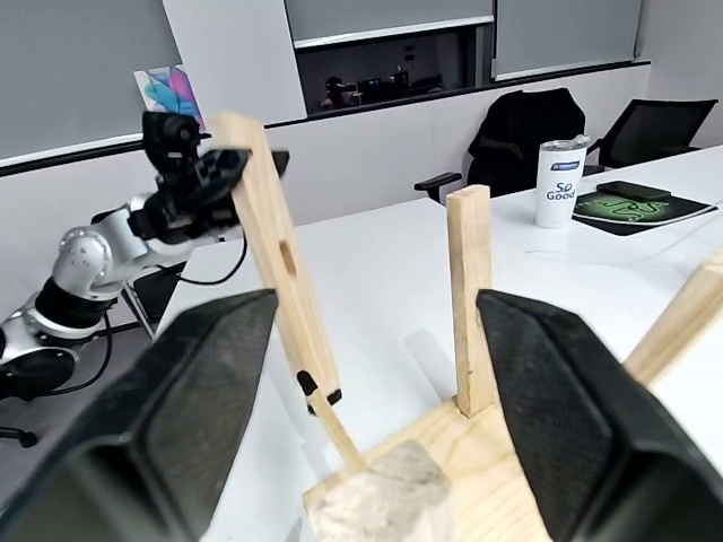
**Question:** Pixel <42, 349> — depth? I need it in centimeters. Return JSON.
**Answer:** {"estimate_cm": 34.0}

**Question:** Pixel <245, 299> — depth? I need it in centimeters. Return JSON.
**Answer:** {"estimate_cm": 8.5}

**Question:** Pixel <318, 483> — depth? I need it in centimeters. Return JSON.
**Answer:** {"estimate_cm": 32.9}

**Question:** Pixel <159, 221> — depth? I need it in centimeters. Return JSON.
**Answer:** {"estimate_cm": 29.0}

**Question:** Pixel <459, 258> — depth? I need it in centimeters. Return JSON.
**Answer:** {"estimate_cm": 28.5}

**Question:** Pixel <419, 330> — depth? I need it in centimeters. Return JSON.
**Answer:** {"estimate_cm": 50.8}

